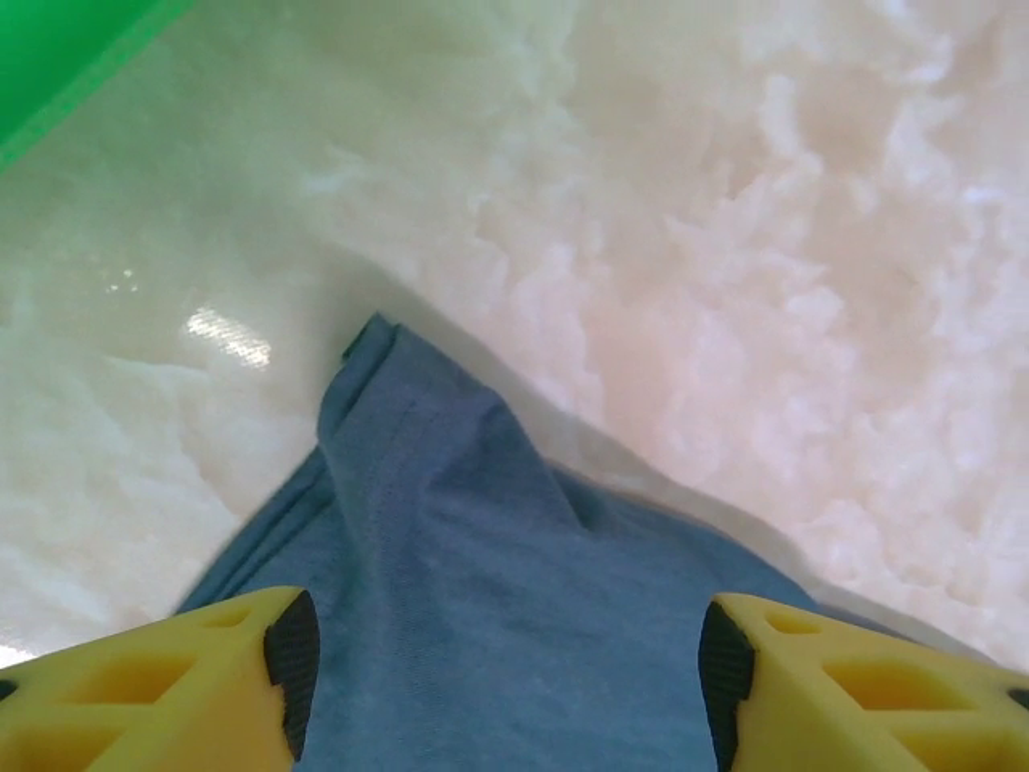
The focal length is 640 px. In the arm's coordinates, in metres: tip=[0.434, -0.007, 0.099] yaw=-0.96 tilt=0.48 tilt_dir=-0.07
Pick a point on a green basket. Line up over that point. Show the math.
Green basket: pixel (61, 47)
Where the gripper would land: (418, 500)
Offset right in the image ≈ -0.078 m
Offset up in the image ≈ 0.106 m
Image right, in the arm's axes = (cos(yaw), sin(yaw)) = (cos(-0.96), sin(-0.96)) = (0.574, -0.819)
Image up, in the arm's axes = (-sin(yaw), cos(yaw)) = (0.819, 0.574)
Move = offset right · image right + offset up · image up = -0.078 · (0.574, -0.819) + 0.106 · (0.819, 0.574) = (0.042, 0.125) m
New position = tip + move = (0.434, -0.007) + (0.042, 0.125) = (0.476, 0.118) m
Distance to move = √(0.042² + 0.125²) = 0.132 m
Lined up before moving (within 0.02 m)? 0.132 ≥ 0.02, so no
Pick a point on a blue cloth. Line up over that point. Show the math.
Blue cloth: pixel (512, 610)
Where the gripper would land: (418, 500)
Offset right in the image ≈ 0.026 m
Offset up in the image ≈ -0.034 m
Image right, in the arm's axes = (cos(yaw), sin(yaw)) = (cos(-0.96), sin(-0.96)) = (0.574, -0.819)
Image up, in the arm's axes = (-sin(yaw), cos(yaw)) = (0.819, 0.574)
Move = offset right · image right + offset up · image up = 0.026 · (0.574, -0.819) + (-0.034) · (0.819, 0.574) = (-0.013, -0.041) m
New position = tip + move = (0.434, -0.007) + (-0.013, -0.041) = (0.421, -0.048) m
Distance to move = √((-0.013)² + (-0.041)²) = 0.043 m
Lined up before moving (within 0.02 m)? 0.043 ≥ 0.02, so no
